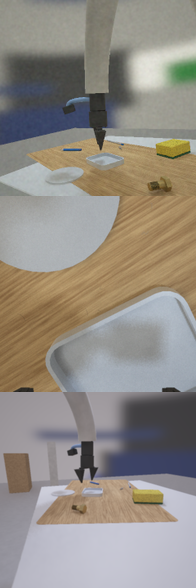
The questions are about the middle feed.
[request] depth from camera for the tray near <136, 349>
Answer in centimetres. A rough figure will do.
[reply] about 18 centimetres
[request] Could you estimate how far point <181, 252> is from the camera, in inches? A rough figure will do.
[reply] about 6 inches
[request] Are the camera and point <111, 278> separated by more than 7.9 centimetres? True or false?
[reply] true
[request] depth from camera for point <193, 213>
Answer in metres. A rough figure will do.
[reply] about 0.15 metres
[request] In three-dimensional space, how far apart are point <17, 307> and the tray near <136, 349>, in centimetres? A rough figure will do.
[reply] about 9 centimetres
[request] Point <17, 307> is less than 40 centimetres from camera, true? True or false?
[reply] true
